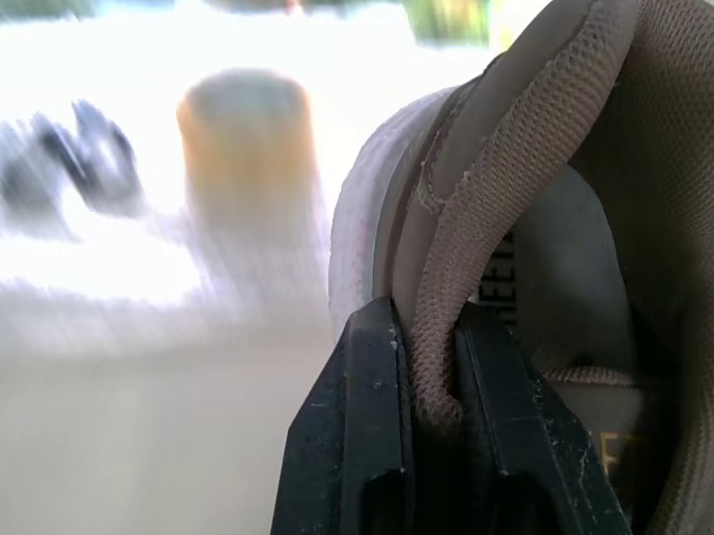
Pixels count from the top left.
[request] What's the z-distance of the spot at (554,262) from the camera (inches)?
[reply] 4.5 in.
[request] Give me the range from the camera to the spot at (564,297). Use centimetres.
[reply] 11.2 cm.
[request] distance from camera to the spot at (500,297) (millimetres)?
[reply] 114 mm.
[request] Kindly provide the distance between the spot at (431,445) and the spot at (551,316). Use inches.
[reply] 2.2 in.
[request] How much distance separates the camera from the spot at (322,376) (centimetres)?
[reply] 7.0 cm.
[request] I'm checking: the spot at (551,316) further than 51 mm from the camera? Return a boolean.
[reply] True
